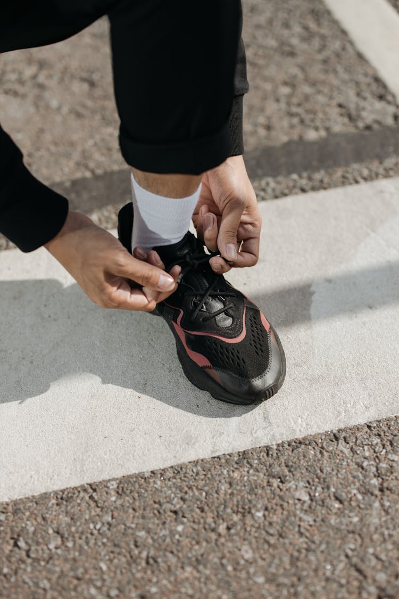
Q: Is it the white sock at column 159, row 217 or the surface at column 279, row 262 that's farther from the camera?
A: The surface at column 279, row 262.
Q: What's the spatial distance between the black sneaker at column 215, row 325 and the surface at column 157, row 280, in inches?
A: 4 inches.
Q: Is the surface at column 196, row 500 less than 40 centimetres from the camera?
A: No.
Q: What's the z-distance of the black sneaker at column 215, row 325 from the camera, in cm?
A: 101 centimetres.
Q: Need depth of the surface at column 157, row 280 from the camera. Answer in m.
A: 0.96 metres.
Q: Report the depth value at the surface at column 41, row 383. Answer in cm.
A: 106 centimetres.
